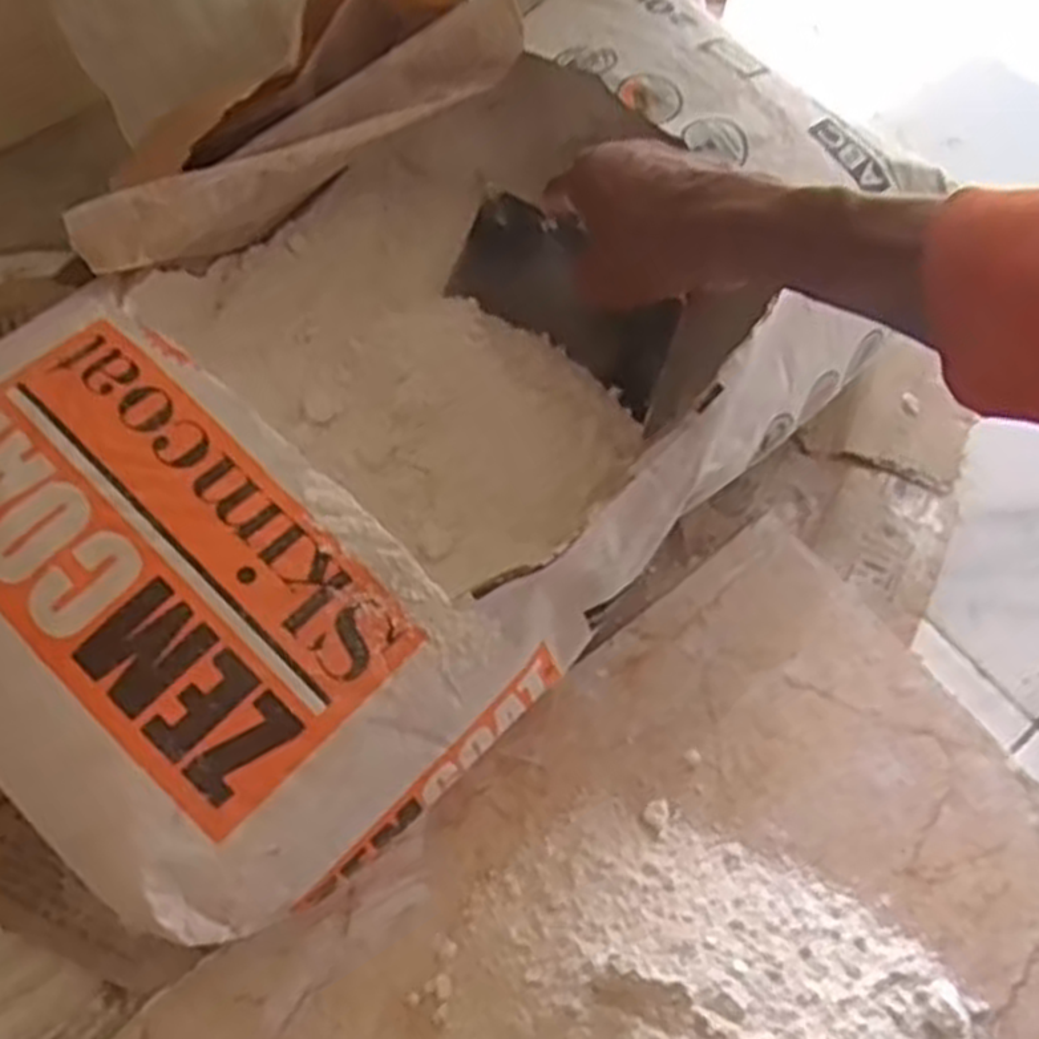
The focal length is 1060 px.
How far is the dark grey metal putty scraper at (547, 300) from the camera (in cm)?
53.7
